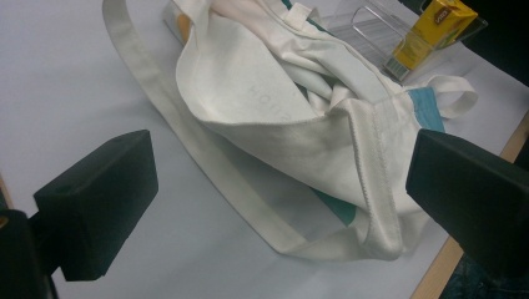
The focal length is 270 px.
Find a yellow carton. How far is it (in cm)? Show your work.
Location: (447, 16)
Edges: (414, 25), (439, 48)
Size in pixels = √((439 − 414)² + (48 − 25)²) = 34 px
Actual size ≈ 4.6 cm
Depth = focal length × actual size / size in pixels = 270 × 4.6 / 34 = 36.5 cm
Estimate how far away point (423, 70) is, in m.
0.412
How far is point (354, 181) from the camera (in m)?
0.189
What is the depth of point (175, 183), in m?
0.218
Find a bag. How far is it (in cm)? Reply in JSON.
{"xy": [278, 90], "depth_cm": 21.7}
